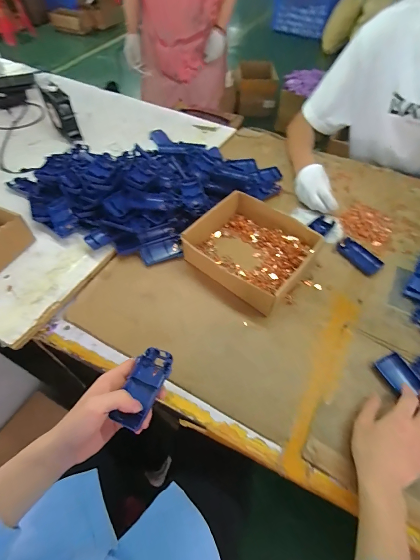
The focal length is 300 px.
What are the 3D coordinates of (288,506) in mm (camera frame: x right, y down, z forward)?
(260, 750, 1000)

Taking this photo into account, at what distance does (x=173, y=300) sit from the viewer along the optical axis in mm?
580

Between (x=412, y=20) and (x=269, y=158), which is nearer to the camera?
(x=412, y=20)

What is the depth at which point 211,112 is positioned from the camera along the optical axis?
54.39 inches

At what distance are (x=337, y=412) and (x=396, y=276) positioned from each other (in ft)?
0.99

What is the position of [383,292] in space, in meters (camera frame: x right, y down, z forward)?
(0.324, 0.023, 0.566)

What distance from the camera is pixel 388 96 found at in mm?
694

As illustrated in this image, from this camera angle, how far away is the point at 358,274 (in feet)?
1.95

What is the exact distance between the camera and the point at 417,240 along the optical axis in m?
0.63

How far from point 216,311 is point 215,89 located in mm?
1337

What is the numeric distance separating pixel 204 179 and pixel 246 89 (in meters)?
1.78

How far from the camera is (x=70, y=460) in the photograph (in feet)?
1.10

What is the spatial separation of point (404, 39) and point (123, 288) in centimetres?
75.8

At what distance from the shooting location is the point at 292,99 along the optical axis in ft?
6.29

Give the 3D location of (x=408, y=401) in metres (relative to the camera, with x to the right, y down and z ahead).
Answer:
(0.271, 0.165, 0.411)

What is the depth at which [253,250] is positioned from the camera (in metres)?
0.63

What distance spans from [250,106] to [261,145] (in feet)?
5.04

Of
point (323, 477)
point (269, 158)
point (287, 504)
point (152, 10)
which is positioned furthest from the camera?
point (152, 10)

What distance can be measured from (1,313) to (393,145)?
0.95 metres

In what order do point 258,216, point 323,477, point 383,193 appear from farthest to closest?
point 383,193
point 258,216
point 323,477

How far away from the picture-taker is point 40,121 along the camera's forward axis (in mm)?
902

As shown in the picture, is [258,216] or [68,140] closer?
[258,216]

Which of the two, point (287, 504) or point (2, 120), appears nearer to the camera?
point (2, 120)
